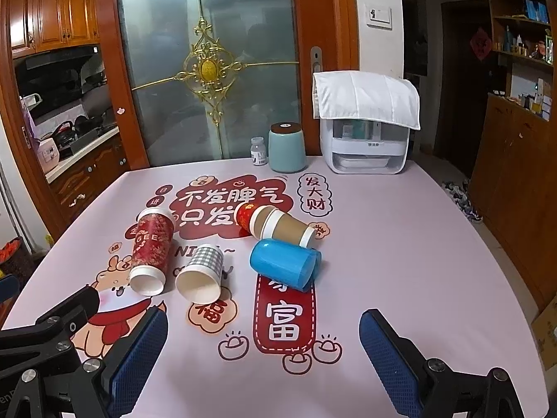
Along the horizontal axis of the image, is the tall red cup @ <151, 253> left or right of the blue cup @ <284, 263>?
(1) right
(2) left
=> 2
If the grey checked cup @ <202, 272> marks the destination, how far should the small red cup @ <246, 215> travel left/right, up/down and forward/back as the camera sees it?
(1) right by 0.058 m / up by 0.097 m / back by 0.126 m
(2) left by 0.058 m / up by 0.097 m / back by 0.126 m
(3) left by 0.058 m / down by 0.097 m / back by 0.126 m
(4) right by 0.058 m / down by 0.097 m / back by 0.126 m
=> 3
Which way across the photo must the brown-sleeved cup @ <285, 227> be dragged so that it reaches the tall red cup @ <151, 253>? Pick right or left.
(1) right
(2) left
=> 2
